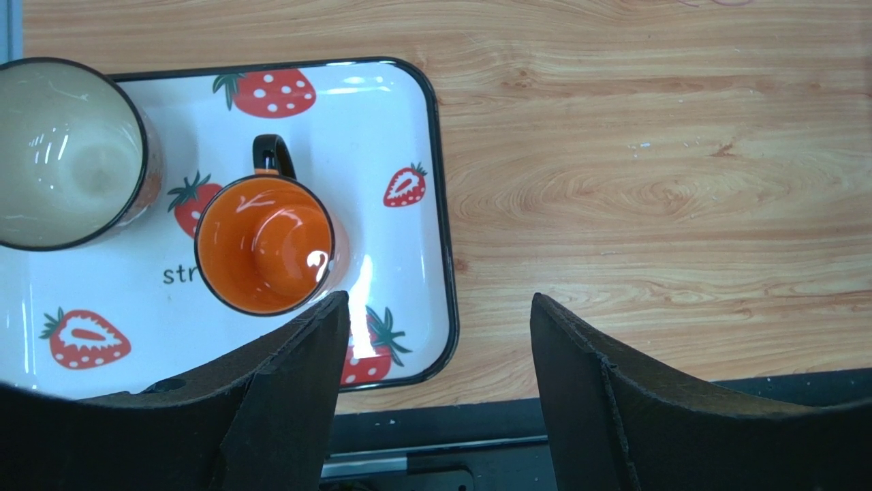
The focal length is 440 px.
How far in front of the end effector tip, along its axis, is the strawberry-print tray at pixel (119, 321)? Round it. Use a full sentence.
Ignoring sideways offset, the strawberry-print tray is ahead of the fingertips along the approach axis by 10 centimeters.

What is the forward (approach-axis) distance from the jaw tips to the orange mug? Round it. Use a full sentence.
Along where the gripper points, the separation between its tips and the orange mug is 15 centimeters.

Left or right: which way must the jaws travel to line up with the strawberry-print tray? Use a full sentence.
In this image, the strawberry-print tray sits on the gripper's left.

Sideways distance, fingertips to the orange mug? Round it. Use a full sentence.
Compared with the fingertips, the orange mug sits off to the side by 14 centimeters left.

